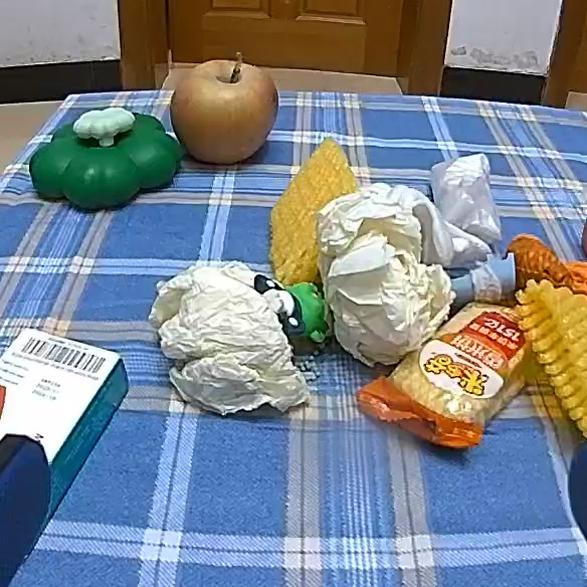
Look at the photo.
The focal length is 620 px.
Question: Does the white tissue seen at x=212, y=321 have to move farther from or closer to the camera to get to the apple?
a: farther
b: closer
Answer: a

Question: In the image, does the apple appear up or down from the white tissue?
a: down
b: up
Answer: b

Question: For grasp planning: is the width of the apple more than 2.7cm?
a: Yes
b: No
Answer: a

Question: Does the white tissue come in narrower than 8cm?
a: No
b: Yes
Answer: b

